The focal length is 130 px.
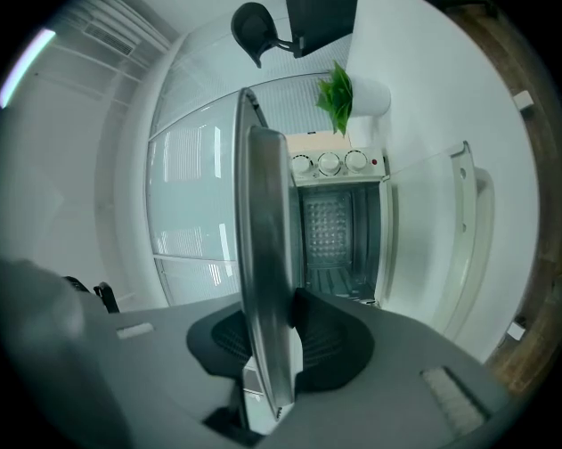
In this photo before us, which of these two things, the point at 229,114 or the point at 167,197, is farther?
the point at 167,197

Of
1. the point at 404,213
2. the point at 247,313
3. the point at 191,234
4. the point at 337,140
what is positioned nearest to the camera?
the point at 247,313

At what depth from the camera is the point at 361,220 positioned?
443 mm

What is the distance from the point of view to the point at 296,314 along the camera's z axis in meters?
0.10

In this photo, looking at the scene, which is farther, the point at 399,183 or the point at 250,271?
the point at 399,183

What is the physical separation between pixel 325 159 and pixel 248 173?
0.781ft

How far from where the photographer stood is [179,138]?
71.4 cm

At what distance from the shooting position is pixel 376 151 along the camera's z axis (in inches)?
9.51

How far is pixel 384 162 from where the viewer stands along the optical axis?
10.49 inches

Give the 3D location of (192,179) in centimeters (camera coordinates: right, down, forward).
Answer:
(-54.7, -27.9, 72.5)

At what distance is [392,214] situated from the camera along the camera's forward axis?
9.64 inches

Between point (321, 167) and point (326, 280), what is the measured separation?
0.37 m

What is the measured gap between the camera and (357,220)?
1.476 feet

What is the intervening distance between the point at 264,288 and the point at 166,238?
1.17 meters

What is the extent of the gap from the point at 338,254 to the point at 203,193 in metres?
0.79

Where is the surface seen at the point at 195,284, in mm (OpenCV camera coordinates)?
(-630, 443, 847)

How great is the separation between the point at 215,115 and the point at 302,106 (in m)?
0.52

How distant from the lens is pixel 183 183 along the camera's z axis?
74.8cm

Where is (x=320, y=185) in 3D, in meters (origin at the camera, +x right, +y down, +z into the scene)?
(0.088, -0.087, 0.289)

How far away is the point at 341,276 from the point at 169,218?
3.671 ft

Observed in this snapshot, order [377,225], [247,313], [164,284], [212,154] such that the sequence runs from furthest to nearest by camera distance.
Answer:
[164,284], [212,154], [377,225], [247,313]

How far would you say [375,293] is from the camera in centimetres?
29.7
